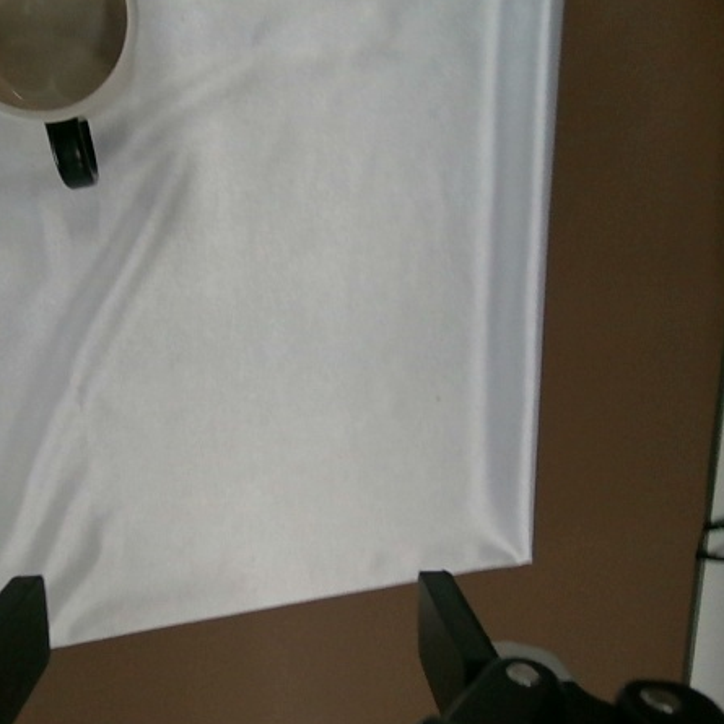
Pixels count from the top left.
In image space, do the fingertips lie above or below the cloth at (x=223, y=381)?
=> below
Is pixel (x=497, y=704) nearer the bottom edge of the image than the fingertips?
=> yes
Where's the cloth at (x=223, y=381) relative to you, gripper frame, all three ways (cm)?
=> 2.2 centimetres left; 0.9 centimetres up; 26.7 centimetres forward
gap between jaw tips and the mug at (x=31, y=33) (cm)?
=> 32.6 centimetres
